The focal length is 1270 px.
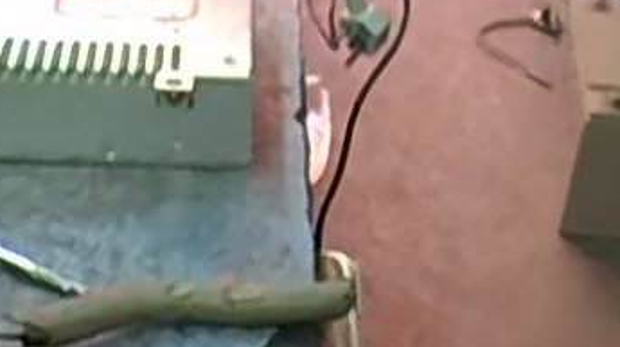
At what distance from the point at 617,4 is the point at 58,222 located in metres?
1.527

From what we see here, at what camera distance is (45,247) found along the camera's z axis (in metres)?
0.507

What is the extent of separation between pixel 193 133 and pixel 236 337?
10.2cm

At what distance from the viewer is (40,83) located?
0.522 metres

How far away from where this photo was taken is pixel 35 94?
1.721 feet

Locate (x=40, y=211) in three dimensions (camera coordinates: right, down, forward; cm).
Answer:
(-11.1, 1.5, 52.3)

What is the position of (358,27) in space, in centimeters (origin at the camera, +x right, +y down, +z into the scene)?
(3.3, -9.8, 85.1)

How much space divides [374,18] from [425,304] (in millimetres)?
857

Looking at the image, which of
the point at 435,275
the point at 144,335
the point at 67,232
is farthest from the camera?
the point at 435,275

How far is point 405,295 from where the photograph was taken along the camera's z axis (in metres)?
1.654

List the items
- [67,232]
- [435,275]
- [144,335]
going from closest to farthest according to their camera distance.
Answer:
[144,335] < [67,232] < [435,275]

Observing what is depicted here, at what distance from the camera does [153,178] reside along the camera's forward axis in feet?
1.781

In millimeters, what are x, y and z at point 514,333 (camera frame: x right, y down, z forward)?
(258, 201, 1615)

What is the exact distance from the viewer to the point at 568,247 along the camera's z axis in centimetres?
171.8

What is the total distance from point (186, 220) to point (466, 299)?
117.0cm

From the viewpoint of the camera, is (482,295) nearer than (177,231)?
No

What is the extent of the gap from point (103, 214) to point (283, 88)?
0.120m

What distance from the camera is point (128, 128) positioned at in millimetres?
537

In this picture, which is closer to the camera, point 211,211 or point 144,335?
point 144,335

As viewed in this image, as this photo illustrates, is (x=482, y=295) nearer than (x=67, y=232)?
No

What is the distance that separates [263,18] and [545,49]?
1.604 metres

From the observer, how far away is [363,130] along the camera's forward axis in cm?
211.5

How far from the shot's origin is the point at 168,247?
1.669ft
